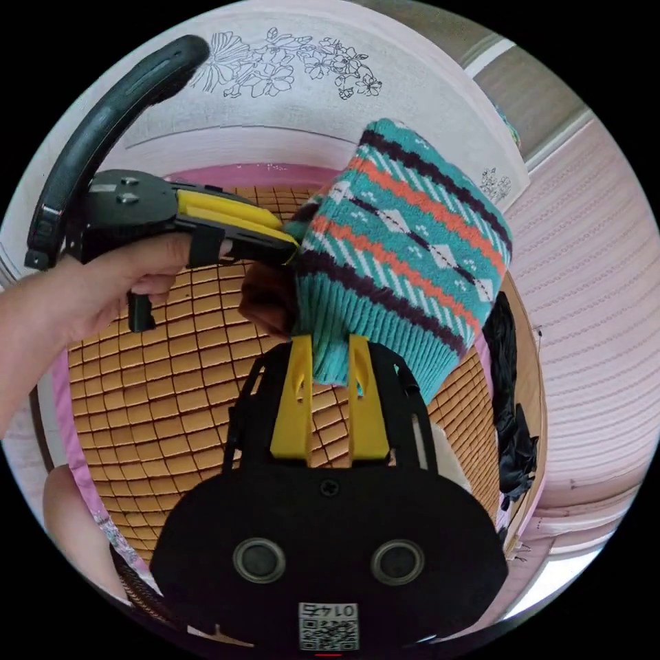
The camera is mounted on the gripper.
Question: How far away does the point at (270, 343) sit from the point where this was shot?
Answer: 24.2 centimetres

